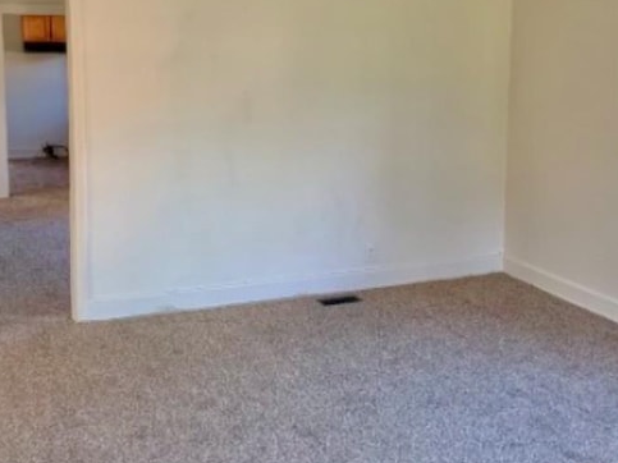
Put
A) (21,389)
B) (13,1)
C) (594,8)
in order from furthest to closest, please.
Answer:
1. (13,1)
2. (594,8)
3. (21,389)

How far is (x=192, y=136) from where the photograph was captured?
194 inches

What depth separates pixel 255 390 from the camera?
3.90 metres

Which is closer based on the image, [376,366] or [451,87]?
[376,366]

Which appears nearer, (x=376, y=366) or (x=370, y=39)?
(x=376, y=366)

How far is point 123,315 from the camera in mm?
4915

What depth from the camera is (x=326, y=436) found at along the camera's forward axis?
3447mm

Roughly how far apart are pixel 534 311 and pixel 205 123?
231cm

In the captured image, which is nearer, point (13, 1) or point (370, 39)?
point (370, 39)

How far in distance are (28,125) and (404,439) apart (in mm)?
9505

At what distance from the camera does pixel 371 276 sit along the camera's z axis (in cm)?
558

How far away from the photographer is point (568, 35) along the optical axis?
16.7 feet

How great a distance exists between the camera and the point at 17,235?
6893 millimetres

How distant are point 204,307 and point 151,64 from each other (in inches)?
59.4

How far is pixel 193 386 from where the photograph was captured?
393 centimetres

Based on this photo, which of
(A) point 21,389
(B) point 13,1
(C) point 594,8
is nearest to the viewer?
(A) point 21,389

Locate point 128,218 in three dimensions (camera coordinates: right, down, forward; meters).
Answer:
(-1.07, -0.08, 4.87)

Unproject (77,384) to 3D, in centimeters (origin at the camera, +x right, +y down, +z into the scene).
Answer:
(-111, 73, 393)

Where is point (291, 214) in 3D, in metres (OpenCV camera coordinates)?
(-0.12, -0.11, 5.29)

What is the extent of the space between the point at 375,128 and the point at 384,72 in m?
0.37

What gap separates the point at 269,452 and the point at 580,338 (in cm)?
216

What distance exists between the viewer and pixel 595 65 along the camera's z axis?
4.90 m

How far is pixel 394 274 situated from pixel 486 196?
0.88 metres
